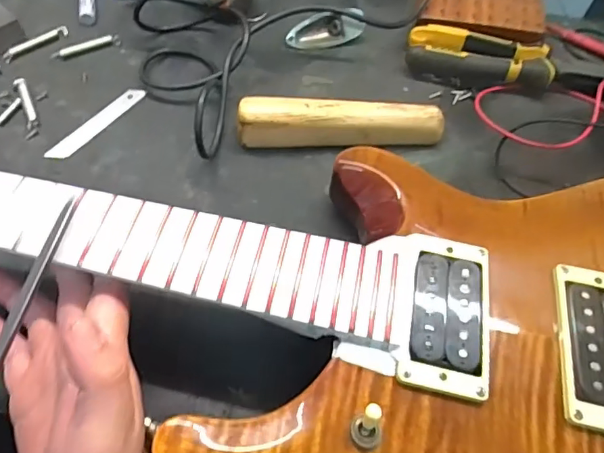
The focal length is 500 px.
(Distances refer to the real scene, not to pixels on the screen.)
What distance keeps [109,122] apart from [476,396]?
0.36 meters

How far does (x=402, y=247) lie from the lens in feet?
1.00

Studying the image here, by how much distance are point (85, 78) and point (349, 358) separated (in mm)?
368

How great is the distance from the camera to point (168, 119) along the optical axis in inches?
17.23

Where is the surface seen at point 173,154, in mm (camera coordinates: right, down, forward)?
(-109, -61, 414)

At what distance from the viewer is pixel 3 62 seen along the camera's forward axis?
46.1 centimetres

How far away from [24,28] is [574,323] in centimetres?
52.7

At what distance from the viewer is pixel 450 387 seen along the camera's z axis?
0.26m

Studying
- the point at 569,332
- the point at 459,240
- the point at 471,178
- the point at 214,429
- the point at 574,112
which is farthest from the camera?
the point at 574,112

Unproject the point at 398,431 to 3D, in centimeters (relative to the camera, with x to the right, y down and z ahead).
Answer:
(4.8, 10.4, 25.7)

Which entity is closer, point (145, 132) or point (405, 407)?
point (405, 407)

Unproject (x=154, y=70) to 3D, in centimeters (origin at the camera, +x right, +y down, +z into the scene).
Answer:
(-14.0, -14.8, 46.3)

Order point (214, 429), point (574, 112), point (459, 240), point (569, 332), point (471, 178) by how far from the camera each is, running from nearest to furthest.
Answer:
point (214, 429) → point (569, 332) → point (459, 240) → point (471, 178) → point (574, 112)

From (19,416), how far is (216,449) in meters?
0.13

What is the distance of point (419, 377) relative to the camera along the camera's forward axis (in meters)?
0.26

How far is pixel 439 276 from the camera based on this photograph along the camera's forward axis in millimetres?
295

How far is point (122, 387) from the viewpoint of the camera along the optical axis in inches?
9.17

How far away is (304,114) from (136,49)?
0.21m

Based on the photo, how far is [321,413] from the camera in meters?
0.26

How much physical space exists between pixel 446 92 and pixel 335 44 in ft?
0.39

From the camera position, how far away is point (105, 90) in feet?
1.49

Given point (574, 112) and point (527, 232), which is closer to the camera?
point (527, 232)
